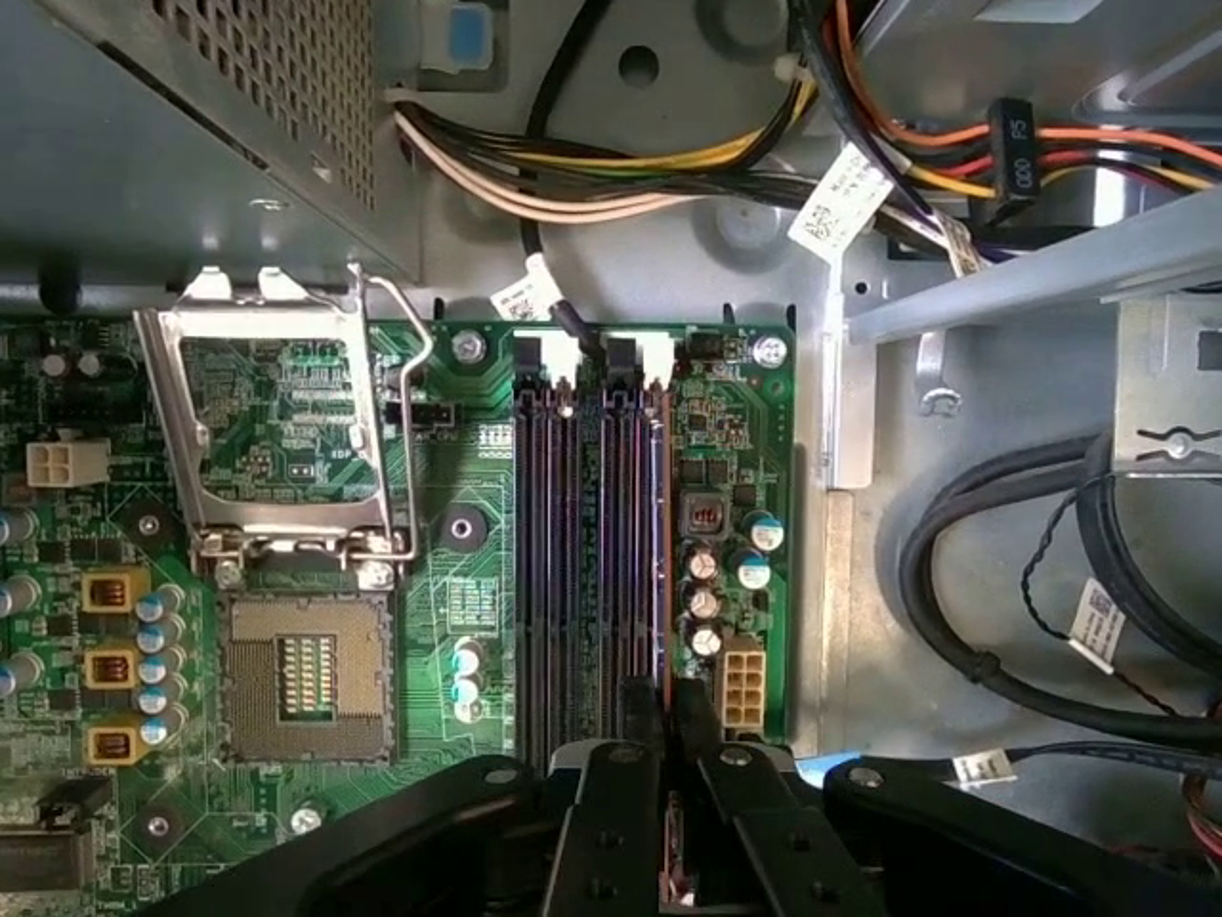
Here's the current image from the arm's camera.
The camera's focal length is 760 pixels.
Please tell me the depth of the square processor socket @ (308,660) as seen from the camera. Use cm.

18.3

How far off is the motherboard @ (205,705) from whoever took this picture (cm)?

18.4

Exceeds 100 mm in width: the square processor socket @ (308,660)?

No

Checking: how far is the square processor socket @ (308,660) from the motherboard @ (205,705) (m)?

0.028

